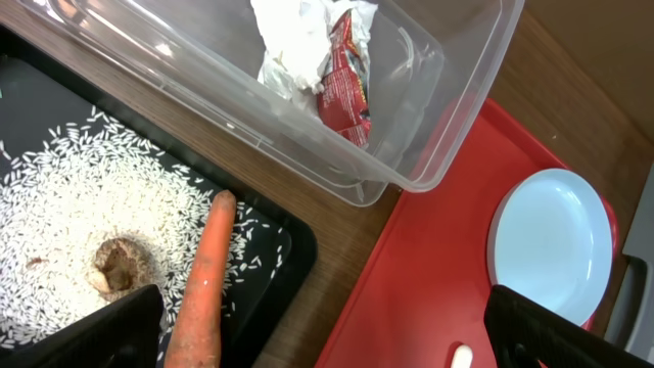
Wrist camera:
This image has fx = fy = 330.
<question>Relative to the gripper, how far over to the left or right is the black tray at (48, 95)? [centimeters] Roughly is fine.</question>
<answer>19 centimeters left.</answer>
<question>sideways + vertical offset from gripper axis to the red serving tray at (412, 315)
[centimeters] Roughly is fine.</question>
<answer>8 centimeters right, then 18 centimeters down.</answer>
<question>Operator here: in the gripper camera, should I jog up or down to aim at the black tray at (48, 95)?</question>
<answer>Up.</answer>
<question>The red wrapper — left of the gripper or not?</question>
<answer>No.</answer>
